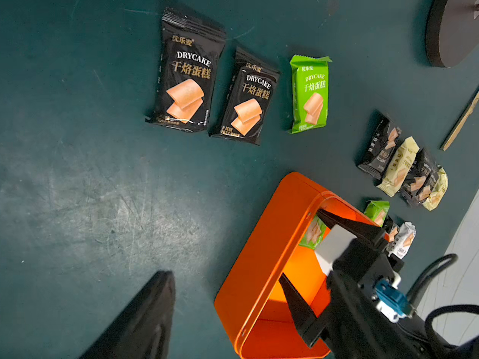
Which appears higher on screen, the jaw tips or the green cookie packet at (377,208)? the green cookie packet at (377,208)
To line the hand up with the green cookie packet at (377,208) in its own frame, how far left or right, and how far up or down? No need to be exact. 196 mm to the right, then 174 mm down
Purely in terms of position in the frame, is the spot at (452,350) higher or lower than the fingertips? lower
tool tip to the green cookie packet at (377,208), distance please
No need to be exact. 361 mm
